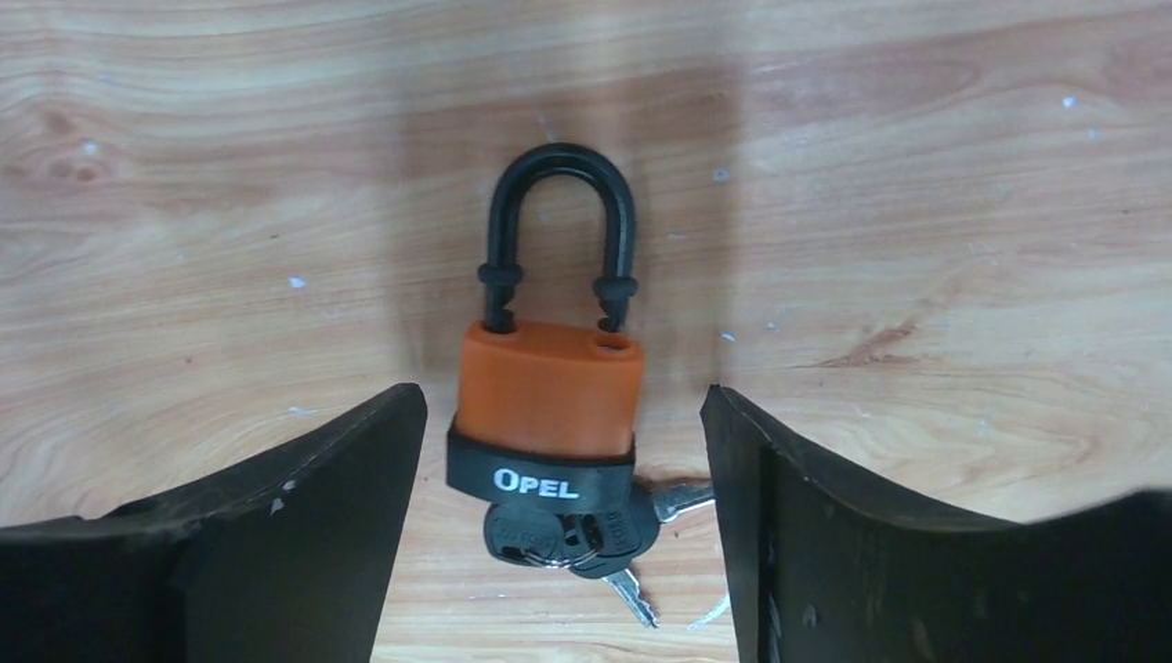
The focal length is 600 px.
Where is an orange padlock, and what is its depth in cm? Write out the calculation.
Location: (550, 376)
Endpoints: (532, 507), (588, 150)
Span in the image = sqrt((588 - 532)^2 + (507 - 150)^2) = 361 px
Physical span: about 8.3 cm
Distance from the camera = focal length * physical span / span in the image = 600 * 8.3 / 361 = 13.8 cm
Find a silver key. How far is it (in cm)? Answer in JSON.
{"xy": [624, 583], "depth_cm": 18.7}
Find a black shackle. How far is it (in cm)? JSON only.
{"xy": [550, 159], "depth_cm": 12.3}
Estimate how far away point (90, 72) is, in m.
0.12
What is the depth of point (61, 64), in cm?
12.4
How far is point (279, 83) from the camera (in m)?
0.12
